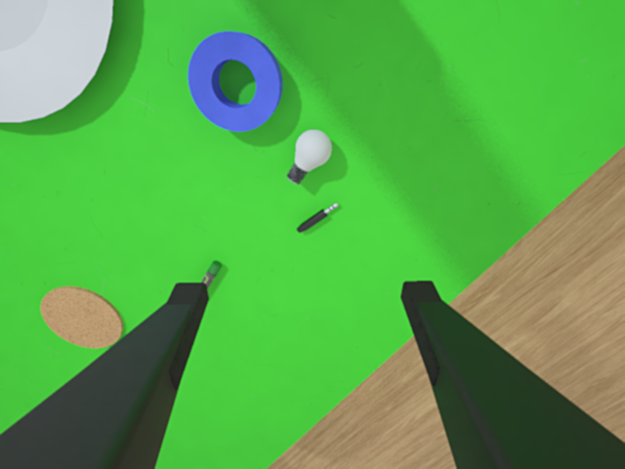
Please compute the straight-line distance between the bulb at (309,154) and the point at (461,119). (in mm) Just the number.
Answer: 122
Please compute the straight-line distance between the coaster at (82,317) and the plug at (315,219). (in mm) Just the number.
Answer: 288
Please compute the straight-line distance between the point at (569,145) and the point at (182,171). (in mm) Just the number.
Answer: 318
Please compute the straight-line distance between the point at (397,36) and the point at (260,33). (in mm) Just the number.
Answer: 98
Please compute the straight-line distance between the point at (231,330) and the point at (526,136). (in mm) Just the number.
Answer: 339
